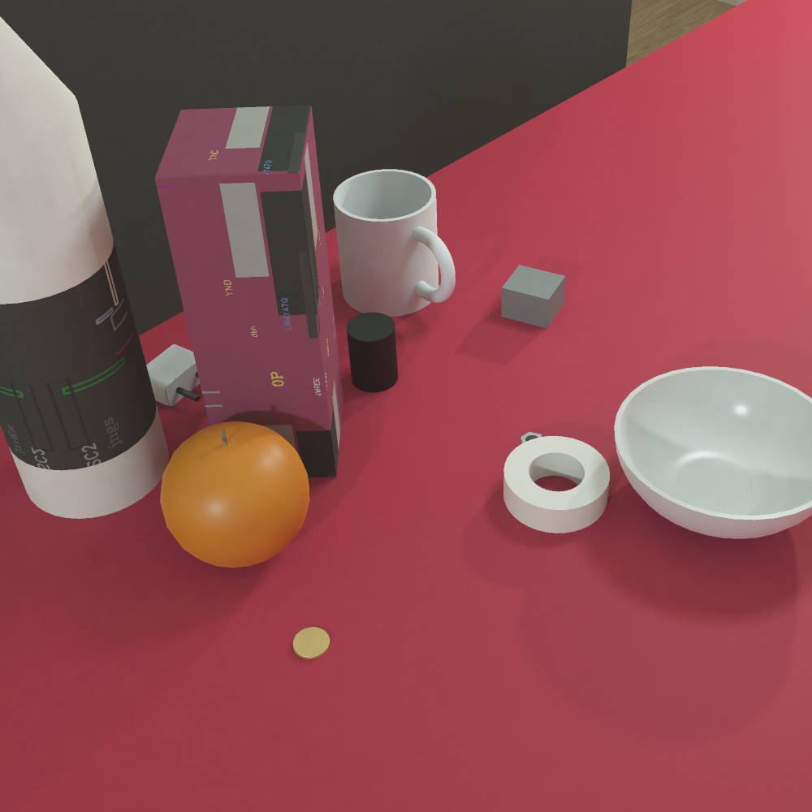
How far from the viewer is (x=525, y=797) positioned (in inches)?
19.09

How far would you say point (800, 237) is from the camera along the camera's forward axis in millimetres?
822

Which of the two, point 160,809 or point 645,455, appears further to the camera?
point 645,455

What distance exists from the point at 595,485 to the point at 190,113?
0.301m

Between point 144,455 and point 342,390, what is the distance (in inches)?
5.37

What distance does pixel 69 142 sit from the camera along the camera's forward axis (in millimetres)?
505

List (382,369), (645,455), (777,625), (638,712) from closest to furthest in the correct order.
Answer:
(638,712), (777,625), (645,455), (382,369)

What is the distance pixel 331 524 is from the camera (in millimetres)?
617

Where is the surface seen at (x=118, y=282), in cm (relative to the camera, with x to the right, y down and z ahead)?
(-15.3, -6.6, 57.1)

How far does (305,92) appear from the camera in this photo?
47.30 inches

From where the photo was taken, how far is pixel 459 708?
1.711 ft

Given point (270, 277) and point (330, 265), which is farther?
point (330, 265)

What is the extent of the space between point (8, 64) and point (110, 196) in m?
0.608

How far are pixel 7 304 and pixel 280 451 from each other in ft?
0.511

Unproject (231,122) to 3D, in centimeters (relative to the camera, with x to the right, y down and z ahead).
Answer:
(-9.0, -14.7, 55.4)

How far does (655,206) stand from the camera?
0.866 metres

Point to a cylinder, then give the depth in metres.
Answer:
[373,352], 0.683 metres

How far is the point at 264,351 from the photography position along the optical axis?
583 millimetres
